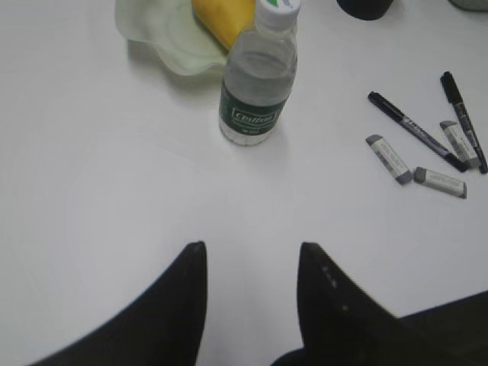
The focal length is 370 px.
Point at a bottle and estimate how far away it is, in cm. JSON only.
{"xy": [260, 72], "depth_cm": 30.3}
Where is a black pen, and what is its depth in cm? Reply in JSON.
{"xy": [375, 98], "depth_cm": 44.6}
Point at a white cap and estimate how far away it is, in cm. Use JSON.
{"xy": [275, 14], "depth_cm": 25.9}
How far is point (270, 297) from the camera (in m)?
0.34
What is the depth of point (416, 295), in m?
0.36
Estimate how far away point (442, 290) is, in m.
0.37
